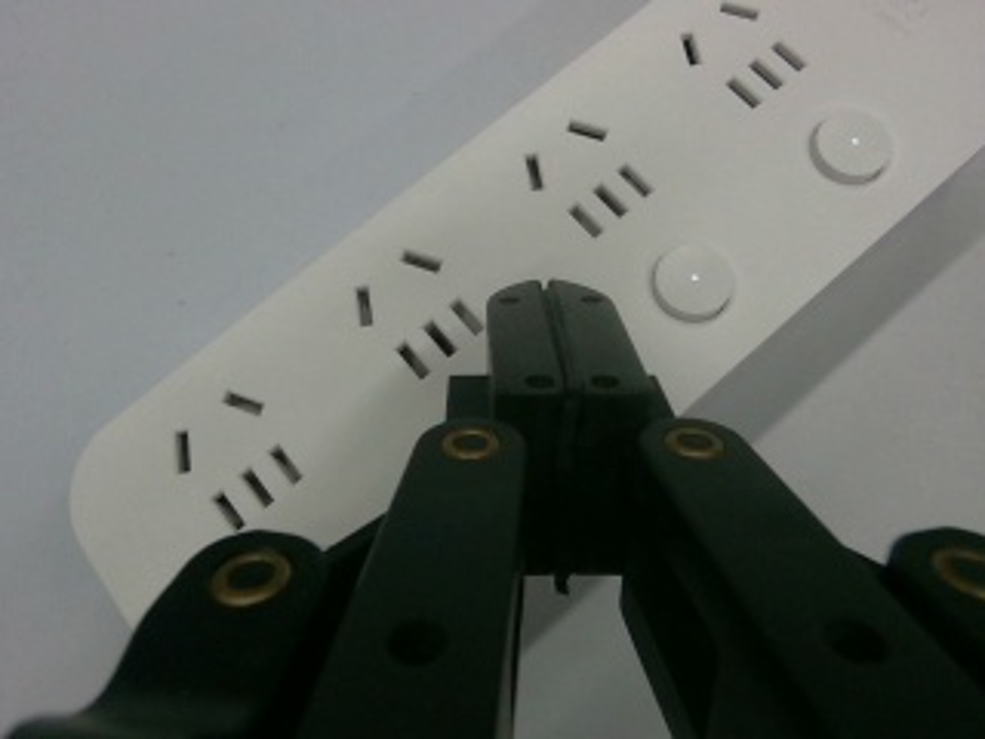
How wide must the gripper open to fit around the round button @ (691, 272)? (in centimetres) Roughly 1.4 centimeters.
